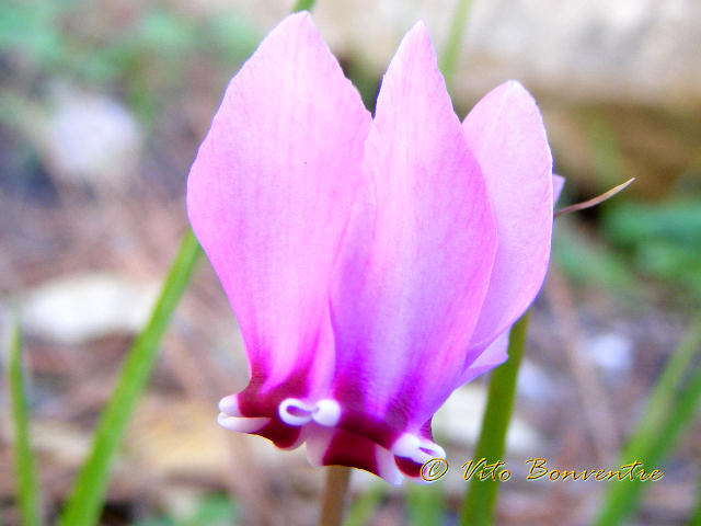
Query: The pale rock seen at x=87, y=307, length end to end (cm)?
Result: 2.3 centimetres.
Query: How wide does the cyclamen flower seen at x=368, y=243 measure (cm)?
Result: 1.9 centimetres.
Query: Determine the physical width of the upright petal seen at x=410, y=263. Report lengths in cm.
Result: 0.8 centimetres.
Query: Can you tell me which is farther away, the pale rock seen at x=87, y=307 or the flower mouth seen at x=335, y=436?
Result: The pale rock.
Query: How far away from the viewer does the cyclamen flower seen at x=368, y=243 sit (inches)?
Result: 2.6 inches.
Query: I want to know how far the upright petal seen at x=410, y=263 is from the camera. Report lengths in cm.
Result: 6.4 centimetres.
